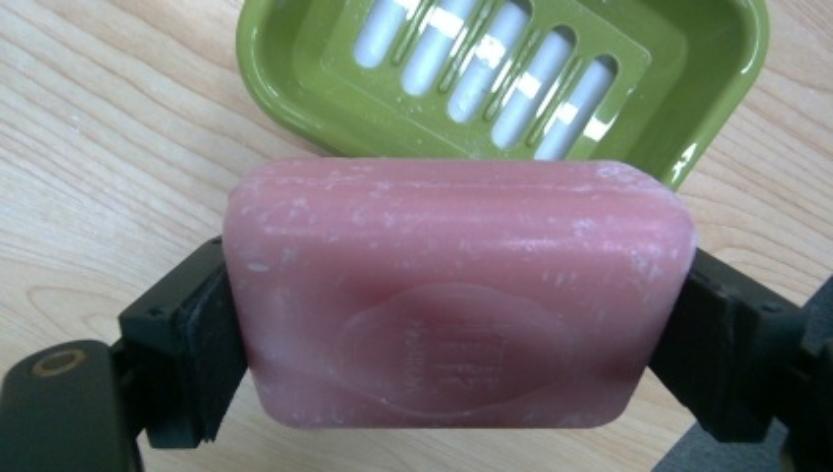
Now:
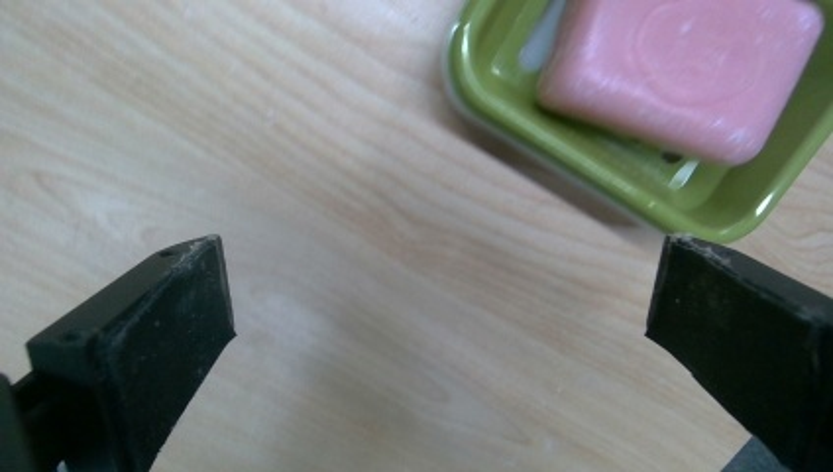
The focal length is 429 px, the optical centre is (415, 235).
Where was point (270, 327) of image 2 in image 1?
hidden
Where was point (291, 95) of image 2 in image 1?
[97, 97]
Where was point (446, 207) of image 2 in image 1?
hidden
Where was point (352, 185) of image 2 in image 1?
[183, 201]
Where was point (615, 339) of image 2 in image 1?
hidden
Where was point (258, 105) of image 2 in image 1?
[59, 109]
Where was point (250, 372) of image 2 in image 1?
hidden
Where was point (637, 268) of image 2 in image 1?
hidden
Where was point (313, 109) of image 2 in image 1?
[125, 113]
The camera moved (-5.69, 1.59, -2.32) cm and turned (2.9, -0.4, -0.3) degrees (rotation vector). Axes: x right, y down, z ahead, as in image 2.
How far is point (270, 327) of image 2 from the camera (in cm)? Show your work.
Same point in image 1: hidden, so can't triangulate
Depth by eye ≈ 19.3 cm
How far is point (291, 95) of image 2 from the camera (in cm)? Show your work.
Same point in image 1: (97, 97)
Lens distortion: small
Without the rotation = (97, 97) rotated by (-2.9, 0.4, 0.3) degrees = (107, 120)
Parallax in x = 107 - 291 = -184 px
Pixels from centre = 107 - 415 = -308 px
Depth = (focal length * move right - pixels from centre * move ahead) / parallax = (429 * (-5.69) - (-308) * (-2.32)) / (-184) = (-2441.01 - 714.56) / (-184) = -3155.57 / (-184) = 17.1 cm
